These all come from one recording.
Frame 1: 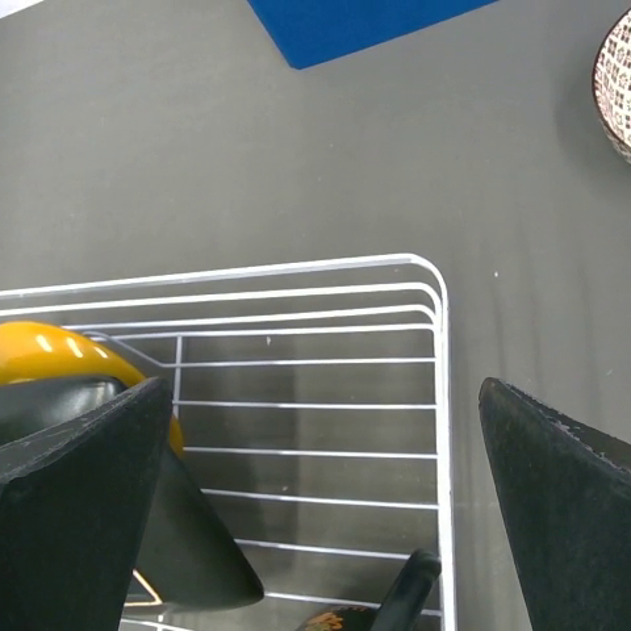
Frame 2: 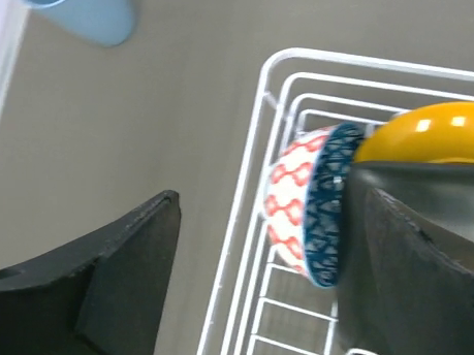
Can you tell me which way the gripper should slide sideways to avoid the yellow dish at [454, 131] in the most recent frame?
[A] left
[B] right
[A]
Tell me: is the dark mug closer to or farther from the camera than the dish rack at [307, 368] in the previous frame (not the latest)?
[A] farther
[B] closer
[B]
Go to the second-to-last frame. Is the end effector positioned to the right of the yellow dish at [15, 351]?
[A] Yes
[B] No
[A]
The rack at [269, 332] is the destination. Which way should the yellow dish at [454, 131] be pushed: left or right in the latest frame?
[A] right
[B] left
[B]
